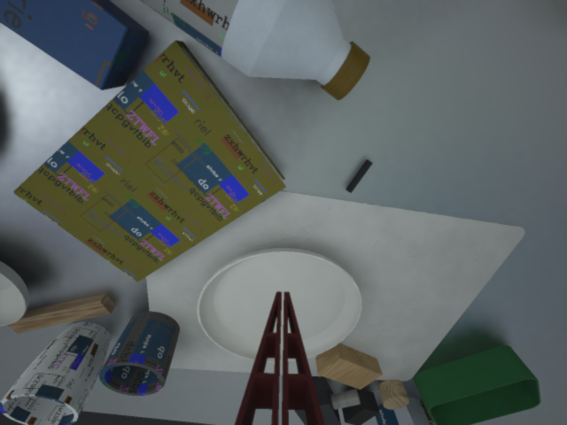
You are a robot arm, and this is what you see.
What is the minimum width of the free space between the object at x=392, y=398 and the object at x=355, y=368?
55 mm

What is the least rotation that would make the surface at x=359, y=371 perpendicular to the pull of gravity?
2 degrees

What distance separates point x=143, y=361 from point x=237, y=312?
104 mm

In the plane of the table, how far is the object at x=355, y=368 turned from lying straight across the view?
35 degrees

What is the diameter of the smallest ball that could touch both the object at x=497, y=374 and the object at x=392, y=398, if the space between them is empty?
18 mm

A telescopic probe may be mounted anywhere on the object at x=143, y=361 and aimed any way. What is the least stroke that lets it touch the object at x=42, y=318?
23 mm

